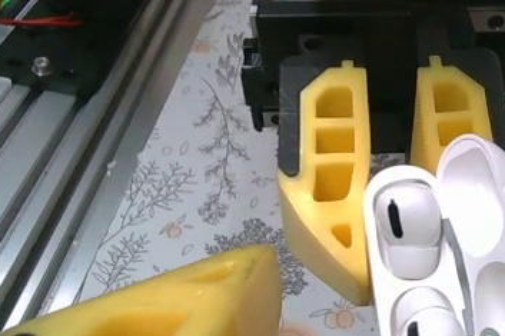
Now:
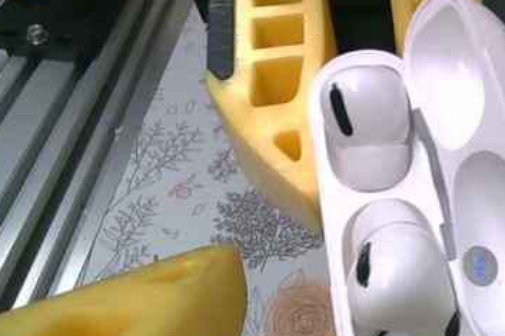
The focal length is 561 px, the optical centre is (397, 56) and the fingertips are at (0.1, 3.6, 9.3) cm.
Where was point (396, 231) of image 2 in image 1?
[434, 314]
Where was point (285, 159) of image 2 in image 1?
[339, 245]
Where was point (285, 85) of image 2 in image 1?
[338, 184]
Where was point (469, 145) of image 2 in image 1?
[489, 255]
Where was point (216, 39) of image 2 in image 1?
[286, 142]
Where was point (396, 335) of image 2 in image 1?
out of view
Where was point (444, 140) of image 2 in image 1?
[468, 248]
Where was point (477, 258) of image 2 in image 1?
out of view
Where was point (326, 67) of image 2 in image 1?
[377, 178]
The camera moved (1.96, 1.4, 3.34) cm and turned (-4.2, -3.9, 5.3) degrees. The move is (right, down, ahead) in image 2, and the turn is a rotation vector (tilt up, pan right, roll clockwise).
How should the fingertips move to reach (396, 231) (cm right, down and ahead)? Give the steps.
Same point in image 1: (434, 314)
Lens distortion: small
With the camera's turn undone = (434, 314) rotated by (4.2, 3.9, -5.3) degrees = (492, 262)
Parallax in x = 492 - 396 = 96 px
Pixels from centre = 492 - 397 = 95 px
Depth = (focal length * move right - pixels from centre * move ahead) / parallax = (561 * 1.96 - 95 * 3.34) / 96 = (1099.56 - 317.3) / 96 = 782.26 / 96 = 8.1 cm
Right of the camera = (x - centre x) * depth / focal length = (396 - 397) * 8.1 / 561 = 0.0 cm
Down from the camera = (y - centre y) * depth / focal length = (231 - 56) * 8.1 / 561 = 2.5 cm
Offset = (right, down, depth) - fingertips = (0.0, 2.5, 8.1) - (0.1, 3.6, 9.3) = (-0.1, -1.1, -1.2) cm
Between the fingers? maybe
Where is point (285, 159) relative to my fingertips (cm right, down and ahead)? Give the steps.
Same point in image 1: (339, 245)
Lens distortion: small
With the camera's turn undone = (339, 245) rotated by (4.2, 3.9, -5.3) degrees = (394, 202)
Parallax in x = 394 - 285 = 109 px
Pixels from centre = 394 - 397 = -3 px
Depth = (focal length * move right - pixels from centre * move ahead) / parallax = (561 * 1.96 - (-3) * 3.34) / 109 = (1099.56 - (-10.02)) / 109 = 1109.58 / 109 = 10.2 cm
Right of the camera = (x - centre x) * depth / focal length = (285 - 397) * 10.2 / 561 = -2.0 cm
Down from the camera = (y - centre y) * depth / focal length = (159 - 56) * 10.2 / 561 = 1.9 cm
Offset = (right, down, depth) - fingertips = (-2.0, 1.9, 10.2) - (0.1, 3.6, 9.3) = (-2.1, -1.7, 0.9) cm
Between the fingers? no
